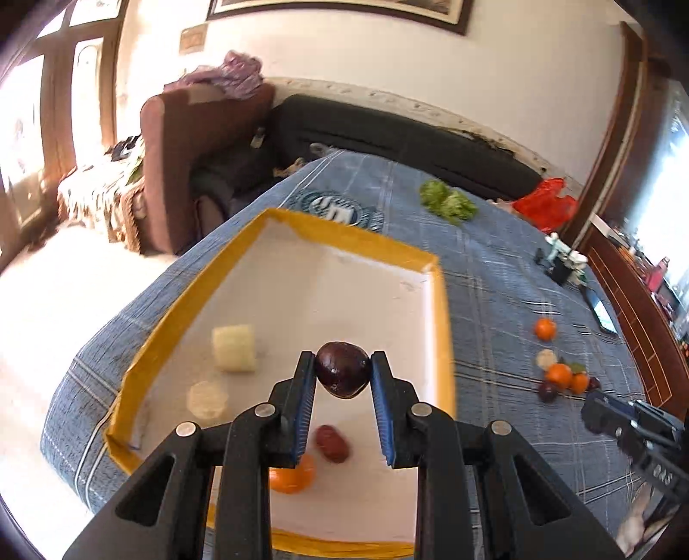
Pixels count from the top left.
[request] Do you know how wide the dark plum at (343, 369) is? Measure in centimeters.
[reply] 2.6
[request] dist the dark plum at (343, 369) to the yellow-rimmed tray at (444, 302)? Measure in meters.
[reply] 0.181
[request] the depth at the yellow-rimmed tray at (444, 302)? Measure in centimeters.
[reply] 25.3
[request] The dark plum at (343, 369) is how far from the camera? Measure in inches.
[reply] 4.1
